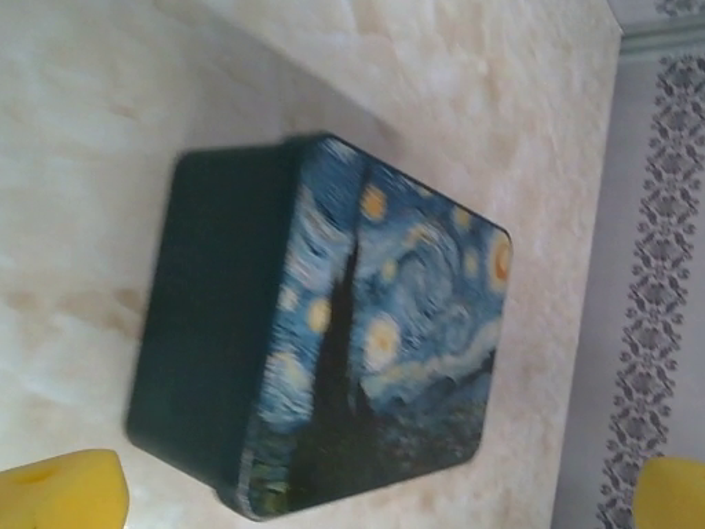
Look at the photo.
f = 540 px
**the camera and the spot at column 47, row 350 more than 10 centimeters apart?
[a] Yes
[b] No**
a

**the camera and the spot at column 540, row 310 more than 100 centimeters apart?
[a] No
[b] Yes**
a

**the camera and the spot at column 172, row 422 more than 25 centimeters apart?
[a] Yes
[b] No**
b

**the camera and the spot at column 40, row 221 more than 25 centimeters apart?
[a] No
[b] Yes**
a

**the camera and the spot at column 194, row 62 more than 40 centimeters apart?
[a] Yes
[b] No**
b

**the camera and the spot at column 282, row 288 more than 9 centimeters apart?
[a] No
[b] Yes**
b

